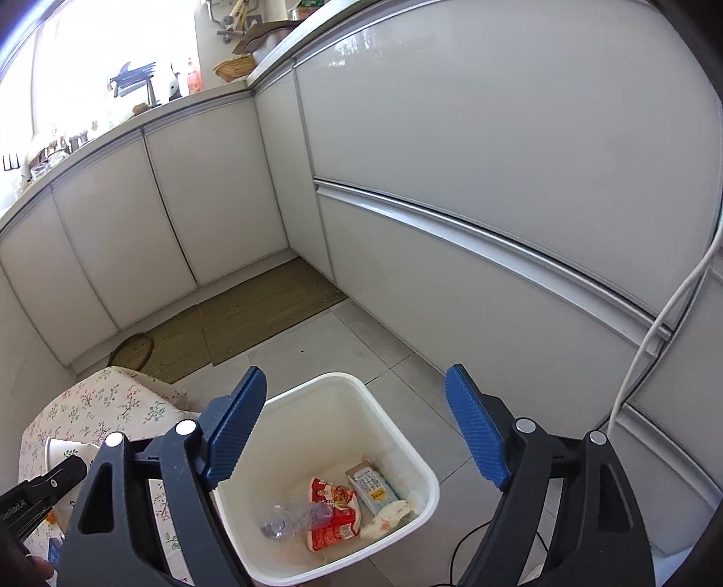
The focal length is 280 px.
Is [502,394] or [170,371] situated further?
[170,371]

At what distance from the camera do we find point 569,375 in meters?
0.267

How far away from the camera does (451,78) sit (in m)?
0.230

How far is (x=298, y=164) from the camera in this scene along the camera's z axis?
691mm

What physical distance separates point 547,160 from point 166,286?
1146mm

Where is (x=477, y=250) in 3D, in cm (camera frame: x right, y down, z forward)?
(15.7, -6.2, 33.4)

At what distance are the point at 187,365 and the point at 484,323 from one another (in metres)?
0.852

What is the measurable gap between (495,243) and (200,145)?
0.939 m

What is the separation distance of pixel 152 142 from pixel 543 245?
106.0cm

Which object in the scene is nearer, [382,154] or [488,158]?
[488,158]

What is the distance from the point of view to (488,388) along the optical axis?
0.428 metres

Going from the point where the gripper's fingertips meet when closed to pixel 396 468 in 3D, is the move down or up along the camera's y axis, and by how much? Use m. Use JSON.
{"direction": "down", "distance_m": 0.205}

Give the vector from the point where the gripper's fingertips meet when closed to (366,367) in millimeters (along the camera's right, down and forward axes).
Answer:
(26, 139, 570)

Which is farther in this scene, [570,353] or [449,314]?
[449,314]

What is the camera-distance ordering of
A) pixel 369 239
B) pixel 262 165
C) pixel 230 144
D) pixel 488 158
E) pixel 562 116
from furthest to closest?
pixel 262 165, pixel 230 144, pixel 369 239, pixel 488 158, pixel 562 116

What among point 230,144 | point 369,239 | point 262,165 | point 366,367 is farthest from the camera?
point 262,165

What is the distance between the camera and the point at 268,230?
1.037 m

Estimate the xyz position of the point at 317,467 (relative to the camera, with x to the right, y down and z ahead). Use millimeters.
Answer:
(-71, 310, 443)

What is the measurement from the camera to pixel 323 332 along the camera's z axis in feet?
2.693

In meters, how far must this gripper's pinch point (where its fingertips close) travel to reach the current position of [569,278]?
0.250

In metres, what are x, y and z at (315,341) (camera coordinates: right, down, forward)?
(-0.118, 0.122, 0.795)

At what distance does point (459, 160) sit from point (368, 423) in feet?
1.189

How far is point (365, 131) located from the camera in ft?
1.329

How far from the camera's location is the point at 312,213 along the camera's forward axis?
29.84 inches

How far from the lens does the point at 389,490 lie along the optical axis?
0.412 m

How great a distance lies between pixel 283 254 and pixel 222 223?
0.307m

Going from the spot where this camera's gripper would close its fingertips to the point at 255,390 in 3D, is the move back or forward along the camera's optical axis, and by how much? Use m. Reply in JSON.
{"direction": "back", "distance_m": 0.036}
